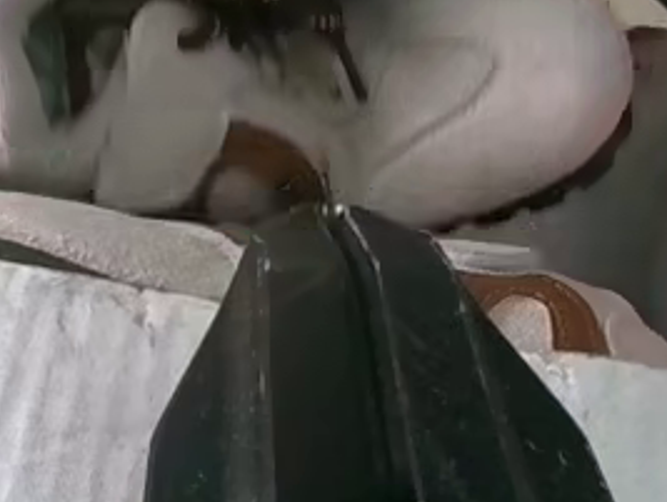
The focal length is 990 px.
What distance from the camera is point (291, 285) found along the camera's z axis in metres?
0.082

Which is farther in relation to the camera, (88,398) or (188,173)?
(188,173)

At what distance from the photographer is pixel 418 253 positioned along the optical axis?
8.6 cm

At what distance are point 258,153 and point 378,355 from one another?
0.111m

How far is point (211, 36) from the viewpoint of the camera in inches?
7.01

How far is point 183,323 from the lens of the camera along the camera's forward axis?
110mm

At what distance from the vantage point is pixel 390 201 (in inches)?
7.37

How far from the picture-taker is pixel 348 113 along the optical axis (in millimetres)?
189

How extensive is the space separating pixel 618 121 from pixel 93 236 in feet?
0.358

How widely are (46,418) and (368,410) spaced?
1.95 inches

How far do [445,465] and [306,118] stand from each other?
0.127 meters

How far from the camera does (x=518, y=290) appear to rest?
0.526ft

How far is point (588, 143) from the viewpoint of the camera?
0.634 ft

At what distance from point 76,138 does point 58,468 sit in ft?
0.276

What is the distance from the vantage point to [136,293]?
0.366ft

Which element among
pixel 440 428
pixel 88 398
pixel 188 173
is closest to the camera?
pixel 440 428

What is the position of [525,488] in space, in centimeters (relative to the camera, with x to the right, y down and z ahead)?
(1.2, 1.5, 6.4)

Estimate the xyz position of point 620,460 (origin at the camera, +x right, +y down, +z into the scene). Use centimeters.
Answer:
(3.1, 2.3, 11.1)

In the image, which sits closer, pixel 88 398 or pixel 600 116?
pixel 88 398

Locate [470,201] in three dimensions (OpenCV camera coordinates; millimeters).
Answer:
(26, -10, 191)

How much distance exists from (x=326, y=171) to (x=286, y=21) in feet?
0.097

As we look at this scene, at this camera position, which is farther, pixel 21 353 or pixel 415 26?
pixel 415 26

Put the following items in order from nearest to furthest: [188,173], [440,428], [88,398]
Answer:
1. [440,428]
2. [88,398]
3. [188,173]
